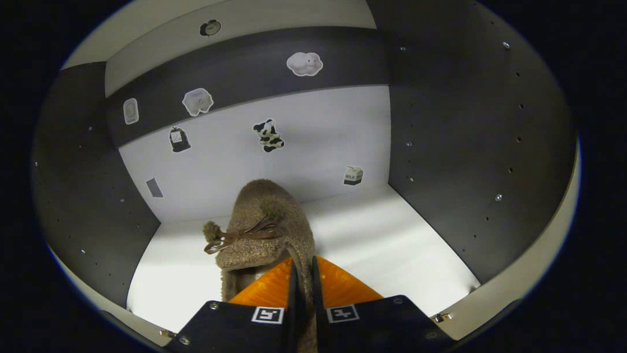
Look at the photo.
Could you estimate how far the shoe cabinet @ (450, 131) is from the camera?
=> 0.163 m
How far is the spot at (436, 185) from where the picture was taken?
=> 0.211 m
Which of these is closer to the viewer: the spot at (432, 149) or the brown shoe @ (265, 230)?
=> The brown shoe @ (265, 230)
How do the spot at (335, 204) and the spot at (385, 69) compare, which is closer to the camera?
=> The spot at (385, 69)
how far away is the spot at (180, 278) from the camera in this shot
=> 0.188 m
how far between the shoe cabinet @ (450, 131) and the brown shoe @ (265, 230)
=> 0.230 m
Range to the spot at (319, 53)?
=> 0.216 m
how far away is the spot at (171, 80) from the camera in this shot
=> 0.182 m
